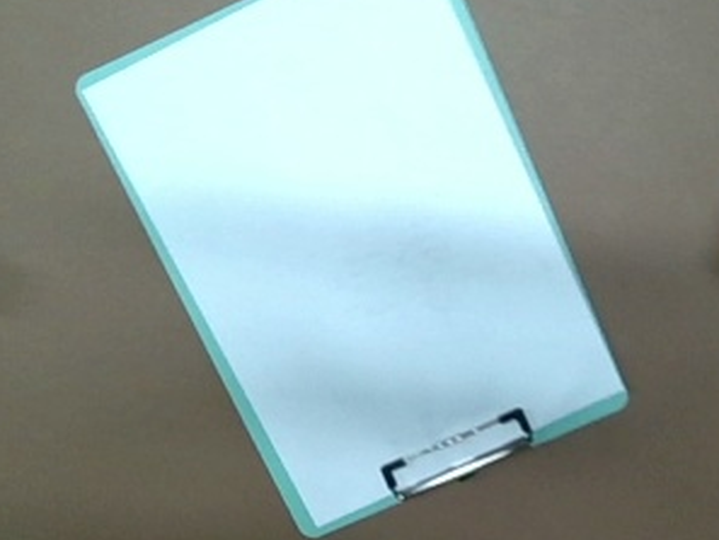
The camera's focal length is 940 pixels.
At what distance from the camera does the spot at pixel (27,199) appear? 57.2 cm.
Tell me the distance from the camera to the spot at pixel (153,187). 56.3 cm.
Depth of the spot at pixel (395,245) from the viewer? 55.6 cm.
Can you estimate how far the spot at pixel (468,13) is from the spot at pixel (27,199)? 27.9 cm.
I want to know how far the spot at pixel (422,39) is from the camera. 53.7 cm.
